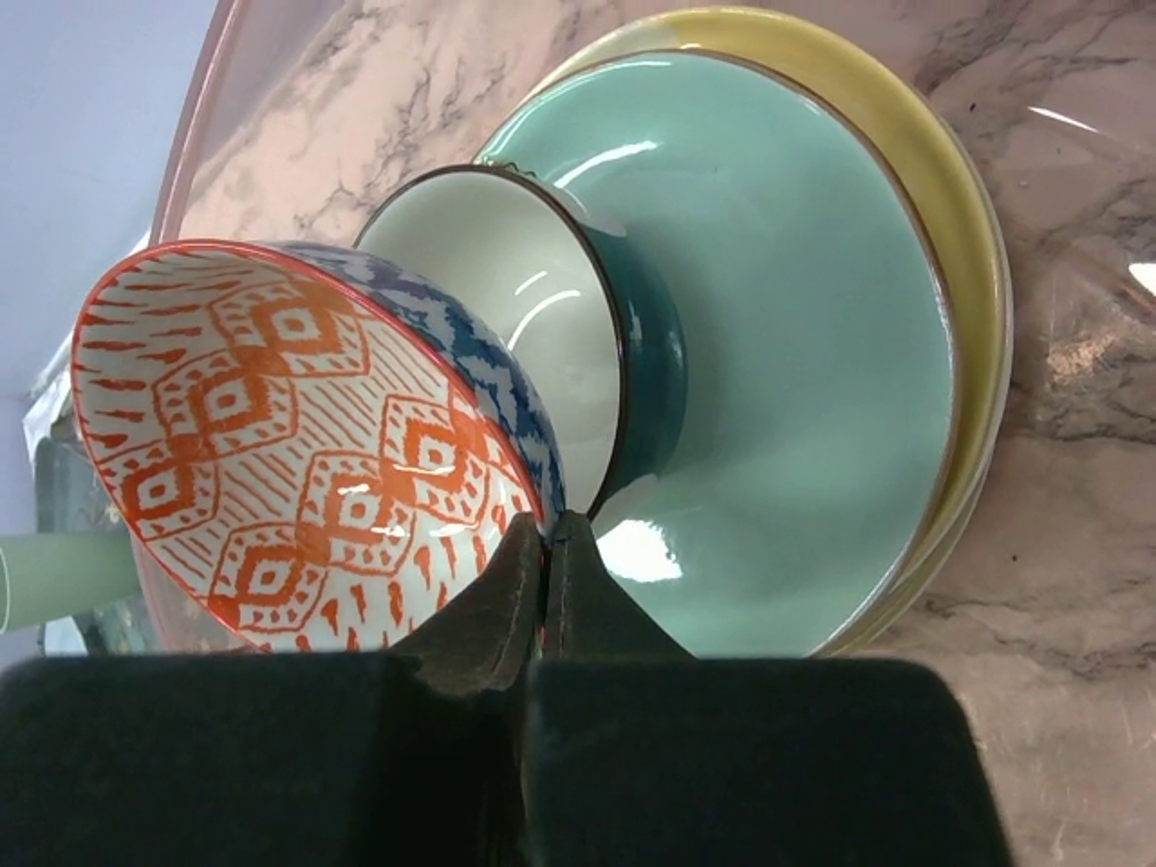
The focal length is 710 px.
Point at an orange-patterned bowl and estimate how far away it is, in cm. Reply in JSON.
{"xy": [311, 434], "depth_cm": 18.4}
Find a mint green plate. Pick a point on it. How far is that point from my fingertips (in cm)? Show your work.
Where the fingertips would meet: pixel (553, 531), depth ≈ 14.9 cm
Mint green plate: pixel (792, 497), depth ≈ 19.9 cm
Forward = object depth − fingertip depth = 19.9 − 14.9 = 5.0 cm
Right of the fingertips ≈ 6.5 cm
Down from the fingertips ≈ -0.3 cm
Total distance = √(forward² + right² + down²) = √(5.0² + 6.5² + (-0.3)²) = 8.2 cm
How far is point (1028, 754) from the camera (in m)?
0.230
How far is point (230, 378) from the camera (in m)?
0.172
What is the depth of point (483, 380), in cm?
13.0
